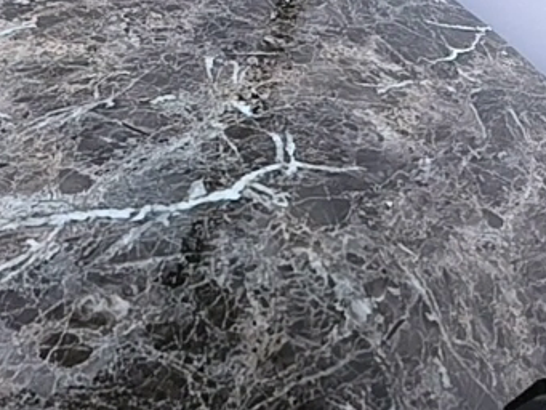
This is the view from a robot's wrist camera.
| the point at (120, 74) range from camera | 30.4 cm. |
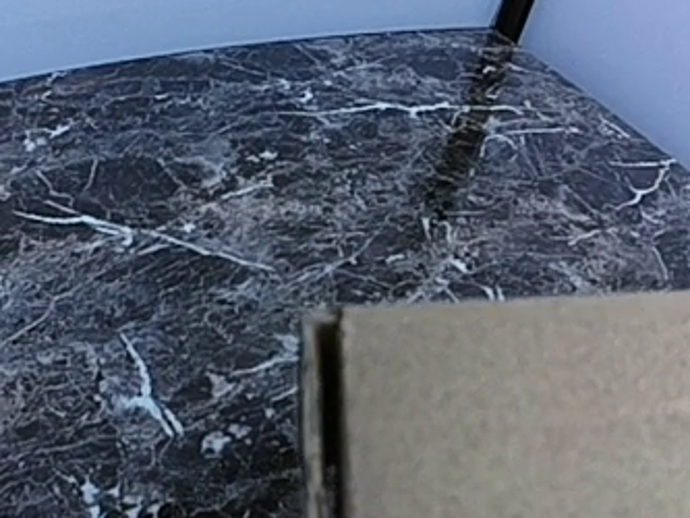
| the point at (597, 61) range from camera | 85.5 cm. |
